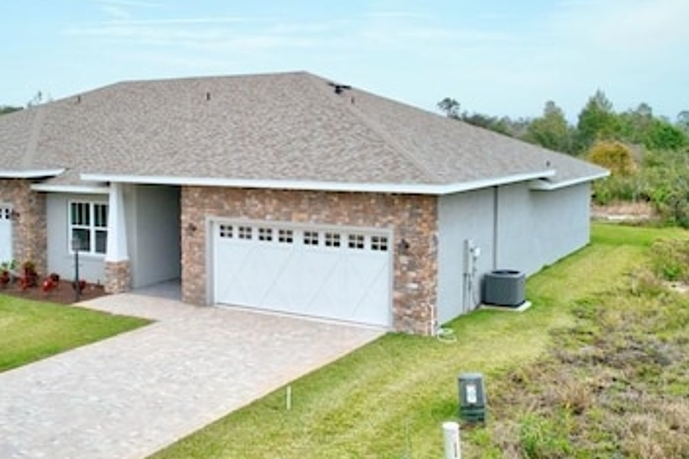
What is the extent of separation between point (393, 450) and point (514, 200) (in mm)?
10739

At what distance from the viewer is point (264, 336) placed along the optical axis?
12625mm

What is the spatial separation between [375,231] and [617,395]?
4.86m

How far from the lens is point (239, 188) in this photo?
46.4ft

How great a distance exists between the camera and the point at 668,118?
82.7m

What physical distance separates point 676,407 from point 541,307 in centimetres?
611

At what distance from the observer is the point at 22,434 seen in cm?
805

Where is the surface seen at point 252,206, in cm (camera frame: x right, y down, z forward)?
(-193, -50, 1410)

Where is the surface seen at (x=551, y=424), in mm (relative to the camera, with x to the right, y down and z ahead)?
(2473, 2357, 8895)

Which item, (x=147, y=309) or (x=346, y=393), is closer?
(x=346, y=393)

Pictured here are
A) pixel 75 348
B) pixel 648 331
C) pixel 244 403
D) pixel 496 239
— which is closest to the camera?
pixel 244 403

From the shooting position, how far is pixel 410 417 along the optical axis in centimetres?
910

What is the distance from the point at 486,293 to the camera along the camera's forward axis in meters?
15.4

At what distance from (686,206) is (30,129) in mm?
27226

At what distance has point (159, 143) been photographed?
55.3ft

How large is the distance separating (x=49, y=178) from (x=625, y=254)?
1818cm

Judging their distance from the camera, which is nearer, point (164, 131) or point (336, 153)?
point (336, 153)

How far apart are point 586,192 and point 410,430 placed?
19651mm

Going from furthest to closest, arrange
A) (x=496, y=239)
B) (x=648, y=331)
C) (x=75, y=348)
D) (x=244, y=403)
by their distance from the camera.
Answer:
(x=496, y=239) → (x=648, y=331) → (x=75, y=348) → (x=244, y=403)

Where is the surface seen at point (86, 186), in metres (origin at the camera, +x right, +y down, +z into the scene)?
(-6.29, -1.04, 16.01)

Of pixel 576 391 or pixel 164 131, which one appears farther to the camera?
pixel 164 131

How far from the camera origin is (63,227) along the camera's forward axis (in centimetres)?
1703

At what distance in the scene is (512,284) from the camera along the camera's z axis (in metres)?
15.3
